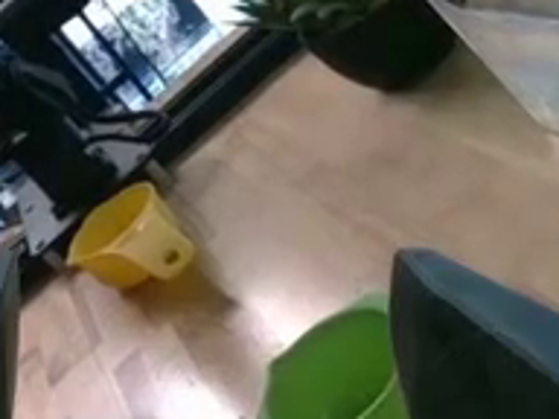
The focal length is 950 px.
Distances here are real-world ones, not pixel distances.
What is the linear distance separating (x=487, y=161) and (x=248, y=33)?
370 mm

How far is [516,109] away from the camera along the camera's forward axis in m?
0.502

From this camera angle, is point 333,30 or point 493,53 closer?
point 493,53

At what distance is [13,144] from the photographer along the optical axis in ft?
2.408

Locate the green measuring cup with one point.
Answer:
(318, 411)

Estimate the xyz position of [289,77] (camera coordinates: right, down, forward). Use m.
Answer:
(0.006, -0.105, 0.747)

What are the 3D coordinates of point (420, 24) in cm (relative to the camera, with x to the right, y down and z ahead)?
(8.2, -11.1, 57.4)

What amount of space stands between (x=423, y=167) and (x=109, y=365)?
215 millimetres

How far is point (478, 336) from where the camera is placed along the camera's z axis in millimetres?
90

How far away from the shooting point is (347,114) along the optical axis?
2.047 feet

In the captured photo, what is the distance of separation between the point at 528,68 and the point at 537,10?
0.162 metres

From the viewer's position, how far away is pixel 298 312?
484 millimetres

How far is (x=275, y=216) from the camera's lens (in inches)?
22.72

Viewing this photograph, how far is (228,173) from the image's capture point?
0.674 metres

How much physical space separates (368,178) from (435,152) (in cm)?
4.2

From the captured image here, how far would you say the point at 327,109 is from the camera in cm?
65.2
